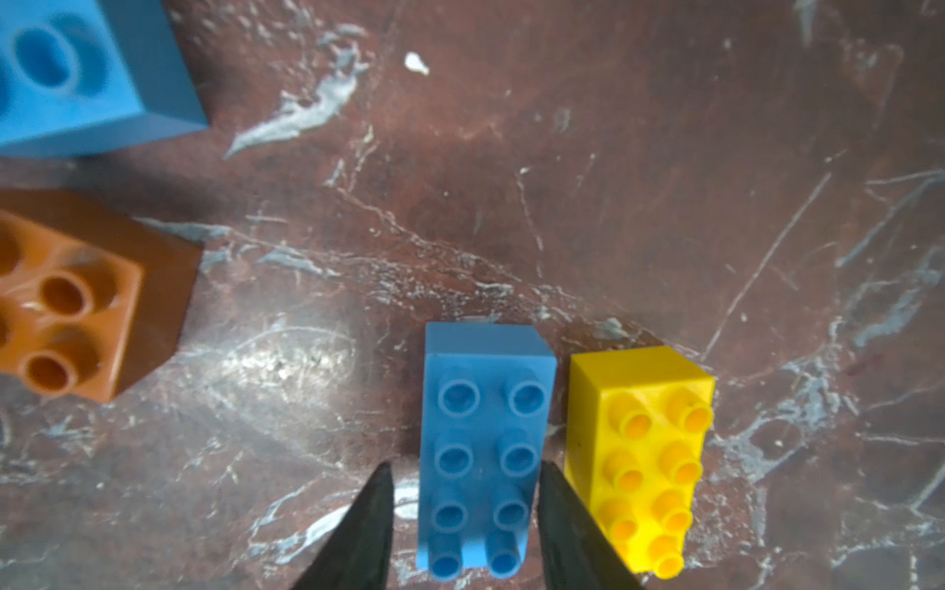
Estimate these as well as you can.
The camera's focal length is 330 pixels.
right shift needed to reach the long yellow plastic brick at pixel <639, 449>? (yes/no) yes
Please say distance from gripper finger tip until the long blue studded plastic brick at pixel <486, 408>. It's 2.7 centimeters.
